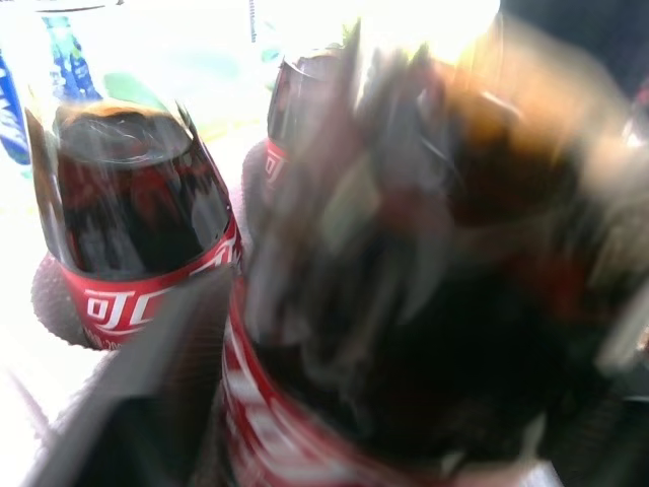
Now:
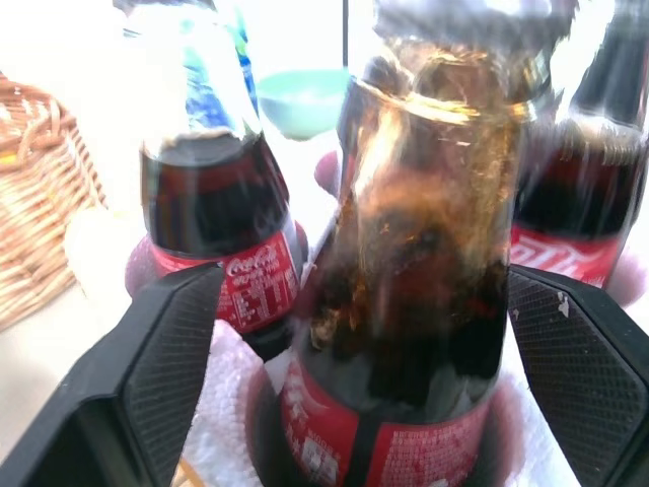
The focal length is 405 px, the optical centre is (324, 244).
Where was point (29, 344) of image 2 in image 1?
out of view
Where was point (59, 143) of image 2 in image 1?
out of view
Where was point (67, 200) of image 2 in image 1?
out of view
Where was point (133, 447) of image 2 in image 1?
on the gripper
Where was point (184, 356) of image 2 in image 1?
on the gripper
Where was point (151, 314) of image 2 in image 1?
on the gripper
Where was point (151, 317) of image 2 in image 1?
on the gripper
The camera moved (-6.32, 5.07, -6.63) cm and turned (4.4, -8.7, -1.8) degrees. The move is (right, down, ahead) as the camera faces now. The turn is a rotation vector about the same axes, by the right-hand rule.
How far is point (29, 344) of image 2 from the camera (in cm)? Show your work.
Match in image 1: out of view, so can't triangulate
Depth ~ 24.9 cm
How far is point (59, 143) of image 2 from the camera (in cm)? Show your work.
Match in image 1: out of view, so can't triangulate
Depth ~ 25.1 cm
